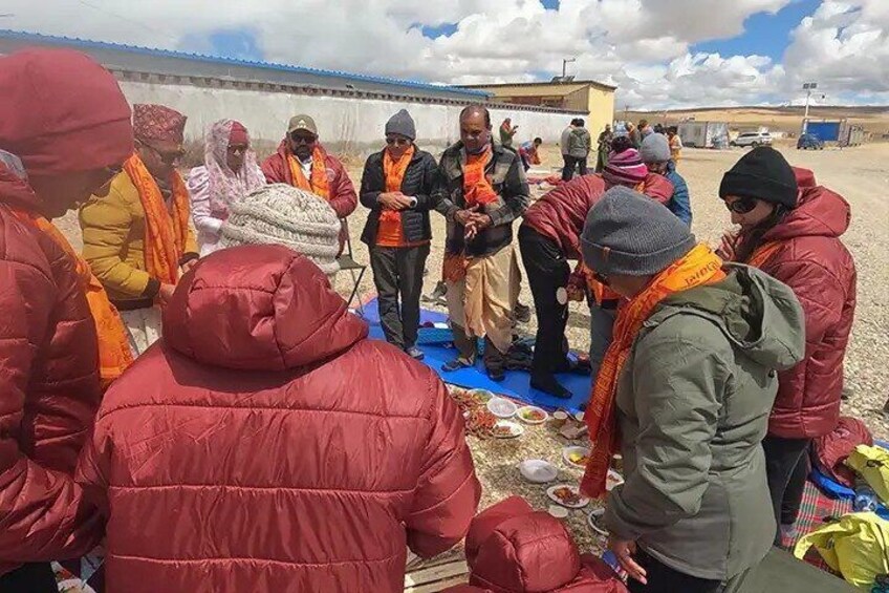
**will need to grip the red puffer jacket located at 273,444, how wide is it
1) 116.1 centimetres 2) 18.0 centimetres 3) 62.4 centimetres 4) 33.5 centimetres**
3

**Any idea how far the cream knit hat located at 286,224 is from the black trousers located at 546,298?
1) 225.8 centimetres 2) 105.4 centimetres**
1

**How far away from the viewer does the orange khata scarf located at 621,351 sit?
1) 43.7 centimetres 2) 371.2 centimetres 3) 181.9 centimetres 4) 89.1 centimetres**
3

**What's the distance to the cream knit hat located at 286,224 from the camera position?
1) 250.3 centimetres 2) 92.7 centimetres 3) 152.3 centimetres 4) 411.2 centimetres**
3

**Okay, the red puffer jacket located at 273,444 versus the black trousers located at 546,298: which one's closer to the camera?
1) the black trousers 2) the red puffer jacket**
2

